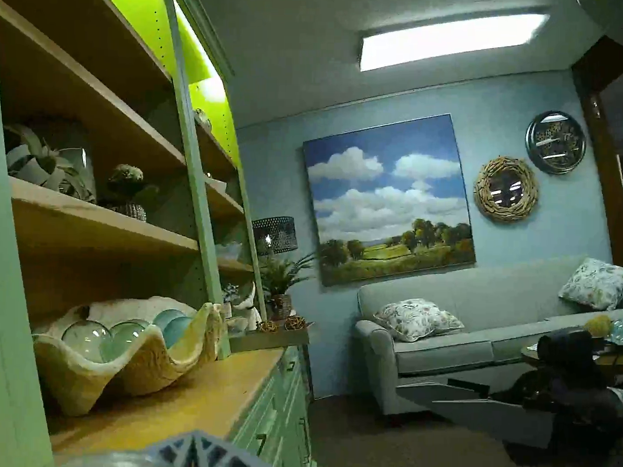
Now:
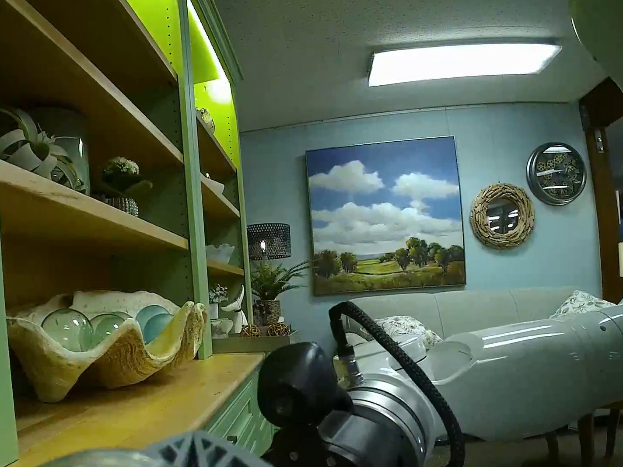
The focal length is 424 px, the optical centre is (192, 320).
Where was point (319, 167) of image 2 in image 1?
[318, 156]
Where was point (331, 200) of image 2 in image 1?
[333, 188]
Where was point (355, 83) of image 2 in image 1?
[347, 69]
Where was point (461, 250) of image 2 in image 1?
[468, 227]
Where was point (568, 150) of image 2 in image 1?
[565, 118]
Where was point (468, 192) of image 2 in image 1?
[470, 168]
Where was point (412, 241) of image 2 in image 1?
[418, 223]
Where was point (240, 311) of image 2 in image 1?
[253, 308]
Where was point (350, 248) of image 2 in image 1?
[356, 235]
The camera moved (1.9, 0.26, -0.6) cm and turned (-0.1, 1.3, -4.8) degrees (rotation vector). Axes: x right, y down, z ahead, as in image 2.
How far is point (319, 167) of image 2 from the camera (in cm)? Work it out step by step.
In image 1: (318, 156)
Lens distortion: small
With the camera's turn undone = (318, 156) rotated by (0.1, -1.3, 4.8) degrees = (321, 167)
Shift in x = 321 - 319 = 2 px, too small to triangulate
Depth ~ 334.6 cm
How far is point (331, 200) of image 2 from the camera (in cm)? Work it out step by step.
In image 1: (333, 188)
Lens distortion: small
With the camera's turn undone = (333, 188) rotated by (0.1, -1.3, 4.8) degrees = (333, 200)
Shift in x = 333 - 331 = 2 px, too small to triangulate
Depth ~ 333.2 cm
